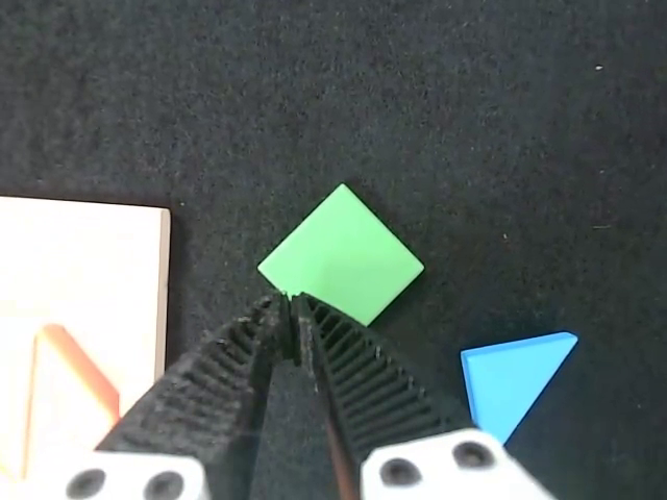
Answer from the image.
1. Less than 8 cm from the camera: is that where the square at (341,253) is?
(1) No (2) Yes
(1)
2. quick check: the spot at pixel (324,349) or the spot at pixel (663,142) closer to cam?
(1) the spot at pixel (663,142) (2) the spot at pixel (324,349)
(2)
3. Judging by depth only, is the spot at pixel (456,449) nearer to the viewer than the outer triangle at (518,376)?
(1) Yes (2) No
(1)
